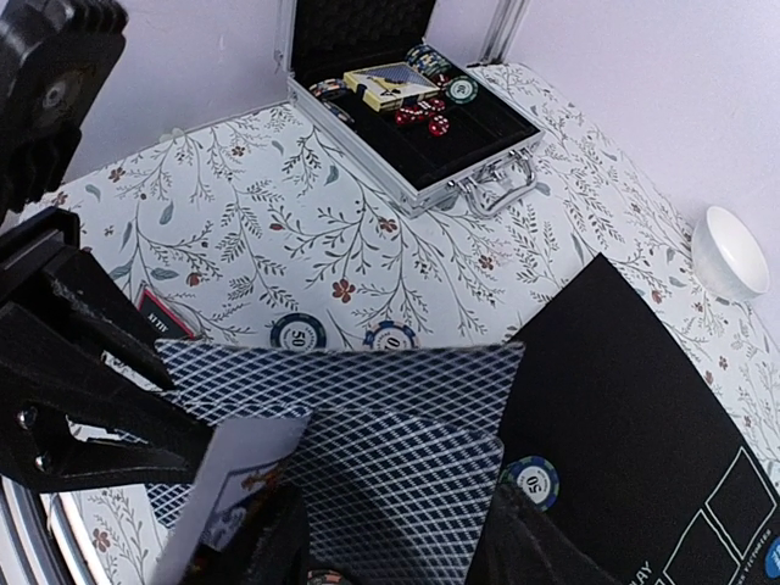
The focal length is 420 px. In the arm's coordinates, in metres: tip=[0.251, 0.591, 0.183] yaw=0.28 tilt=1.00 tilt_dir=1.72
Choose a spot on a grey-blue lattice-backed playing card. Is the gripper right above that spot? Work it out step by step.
Grey-blue lattice-backed playing card: pixel (451, 386)
Spot straight below the gripper: (397, 501)
Error right in the picture ≈ 0.009 m
Error up in the picture ≈ 0.024 m
Picture right, in the arm's axes = (cos(yaw), sin(yaw)) = (cos(0.28), sin(0.28)) = (0.961, 0.276)
Picture up, in the arm's axes = (-sin(yaw), cos(yaw)) = (-0.276, 0.961)
Move = error right * picture right + error up * picture up = 0.009 * (0.961, 0.276) + 0.024 * (-0.276, 0.961) = (0.002, 0.026) m
Goal = tip + move = (0.251, 0.591) + (0.002, 0.026) = (0.253, 0.617) m
Distance to move = sqrt(0.002^2 + 0.026^2) = 0.026 m
Lined up (within 0.02 m)? 0.026 >= 0.02, so no
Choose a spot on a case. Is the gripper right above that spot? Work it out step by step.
Case: pixel (480, 161)
Spot straight below the gripper: (397, 501)
Error right in the picture ≈ 0.111 m
Error up in the picture ≈ 0.288 m
Picture right, in the arm's axes = (cos(yaw), sin(yaw)) = (cos(0.28), sin(0.28)) = (0.961, 0.276)
Picture up, in the arm's axes = (-sin(yaw), cos(yaw)) = (-0.276, 0.961)
Move = error right * picture right + error up * picture up = 0.111 * (0.961, 0.276) + 0.288 * (-0.276, 0.961) = (0.027, 0.307) m
Goal = tip + move = (0.251, 0.591) + (0.027, 0.307) = (0.278, 0.898) m
Distance to move = sqrt(0.027^2 + 0.307^2) = 0.308 m
Lined up (within 0.02 m)? 0.308 >= 0.02, so no
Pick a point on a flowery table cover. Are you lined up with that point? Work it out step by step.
Flowery table cover: pixel (250, 222)
Spot straight below the gripper: (397, 501)
Error right in the picture ≈ -0.088 m
Error up in the picture ≈ 0.217 m
Picture right, in the arm's axes = (cos(yaw), sin(yaw)) = (cos(0.28), sin(0.28)) = (0.961, 0.276)
Picture up, in the arm's axes = (-sin(yaw), cos(yaw)) = (-0.276, 0.961)
Move = error right * picture right + error up * picture up = -0.088 * (0.961, 0.276) + 0.217 * (-0.276, 0.961) = (-0.144, 0.184) m
Goal = tip + move = (0.251, 0.591) + (-0.144, 0.184) = (0.107, 0.775) m
Distance to move = sqrt((-0.144)^2 + 0.184^2) = 0.234 m
Lined up (within 0.02 m)? 0.234 >= 0.02, so no
